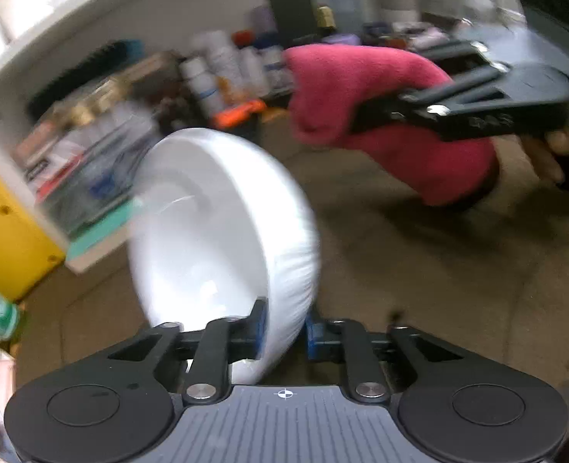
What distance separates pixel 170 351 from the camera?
0.253ft

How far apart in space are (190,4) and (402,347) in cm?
47.9

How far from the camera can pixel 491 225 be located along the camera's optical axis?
0.17 m

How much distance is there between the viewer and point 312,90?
0.14m

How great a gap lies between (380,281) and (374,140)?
8.9 centimetres

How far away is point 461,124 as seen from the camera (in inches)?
4.45

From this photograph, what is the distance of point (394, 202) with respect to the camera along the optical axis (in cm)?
20.8

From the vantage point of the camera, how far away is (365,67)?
0.13 metres

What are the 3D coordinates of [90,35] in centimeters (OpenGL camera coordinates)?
(-27.9, 28.3, -26.7)

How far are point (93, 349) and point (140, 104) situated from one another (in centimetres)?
26.4

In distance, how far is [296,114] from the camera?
161 mm

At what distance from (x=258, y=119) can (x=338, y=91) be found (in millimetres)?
217

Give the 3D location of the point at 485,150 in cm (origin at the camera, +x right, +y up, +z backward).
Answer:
(11.5, 4.7, -13.1)

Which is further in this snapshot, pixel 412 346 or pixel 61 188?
pixel 61 188

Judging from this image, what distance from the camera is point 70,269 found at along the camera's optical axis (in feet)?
0.85

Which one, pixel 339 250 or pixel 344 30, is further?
pixel 344 30

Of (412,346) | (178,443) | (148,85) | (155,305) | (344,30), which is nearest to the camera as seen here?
(178,443)
